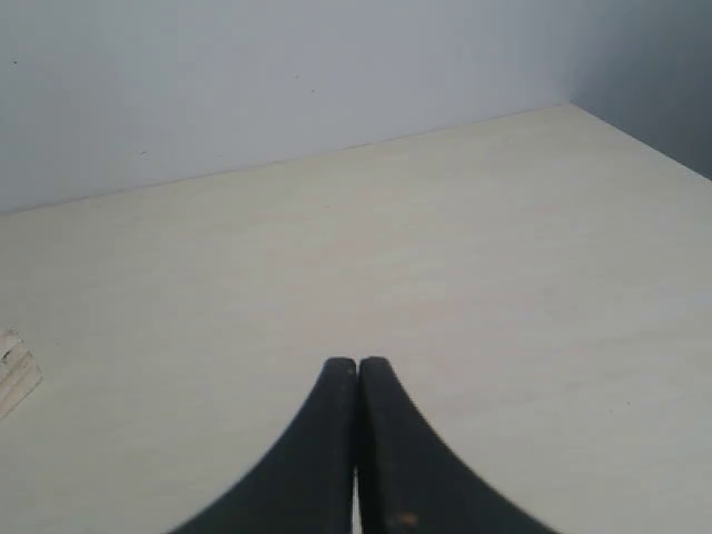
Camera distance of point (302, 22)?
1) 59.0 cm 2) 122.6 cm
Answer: 1)
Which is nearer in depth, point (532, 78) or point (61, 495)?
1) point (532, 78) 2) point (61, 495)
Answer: 2)
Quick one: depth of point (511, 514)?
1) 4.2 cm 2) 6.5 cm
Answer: 2)
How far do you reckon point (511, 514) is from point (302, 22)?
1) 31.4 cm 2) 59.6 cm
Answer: 2)
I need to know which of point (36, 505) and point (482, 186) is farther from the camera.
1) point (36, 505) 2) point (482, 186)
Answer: 2)
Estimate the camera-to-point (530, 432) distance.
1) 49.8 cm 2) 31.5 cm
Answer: 2)
